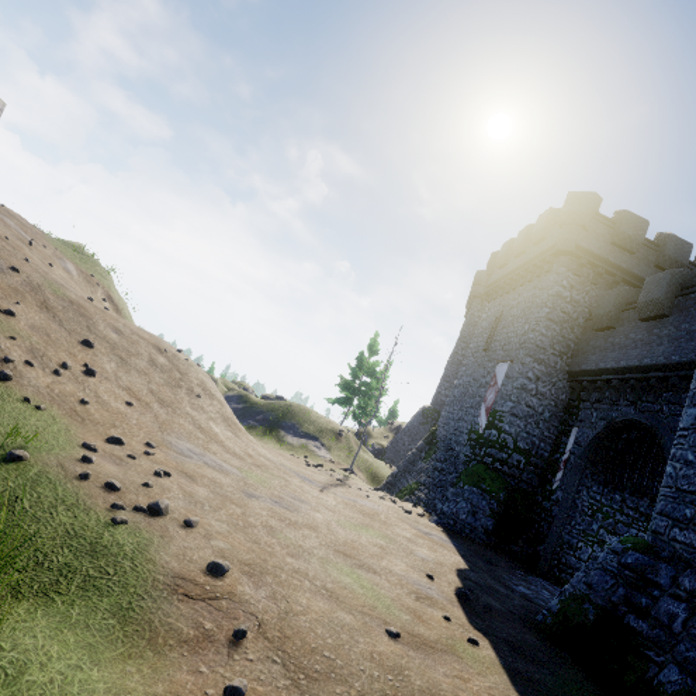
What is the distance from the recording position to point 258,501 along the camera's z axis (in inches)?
410

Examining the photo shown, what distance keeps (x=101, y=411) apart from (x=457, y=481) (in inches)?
578

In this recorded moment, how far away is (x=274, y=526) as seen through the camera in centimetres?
916

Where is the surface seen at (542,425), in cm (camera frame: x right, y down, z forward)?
(906, 356, 2043)

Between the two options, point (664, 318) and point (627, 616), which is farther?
point (664, 318)

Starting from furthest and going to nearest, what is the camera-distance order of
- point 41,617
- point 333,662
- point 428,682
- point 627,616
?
point 627,616 → point 428,682 → point 333,662 → point 41,617

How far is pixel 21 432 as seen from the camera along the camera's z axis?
8.14 meters

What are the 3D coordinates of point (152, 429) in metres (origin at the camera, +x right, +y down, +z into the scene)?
(-4.79, 1.99, 11.80)

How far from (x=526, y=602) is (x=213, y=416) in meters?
11.0

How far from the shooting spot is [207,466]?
1137 cm

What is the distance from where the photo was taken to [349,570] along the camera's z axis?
338 inches

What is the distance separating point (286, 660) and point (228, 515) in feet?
12.1

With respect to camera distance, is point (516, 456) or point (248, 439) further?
point (516, 456)

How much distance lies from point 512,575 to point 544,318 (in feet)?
37.9

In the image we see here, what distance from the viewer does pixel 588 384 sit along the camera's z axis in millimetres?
19062

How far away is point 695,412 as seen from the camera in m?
9.97

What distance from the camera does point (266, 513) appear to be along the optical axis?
9746 mm

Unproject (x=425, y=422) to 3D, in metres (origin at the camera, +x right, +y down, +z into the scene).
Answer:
(8.53, 7.95, 48.62)

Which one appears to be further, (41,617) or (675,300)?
(675,300)

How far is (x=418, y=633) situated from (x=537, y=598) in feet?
27.0

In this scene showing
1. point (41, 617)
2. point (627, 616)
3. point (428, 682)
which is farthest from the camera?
point (627, 616)

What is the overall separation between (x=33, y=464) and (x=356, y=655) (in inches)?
215

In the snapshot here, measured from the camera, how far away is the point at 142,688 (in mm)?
4388
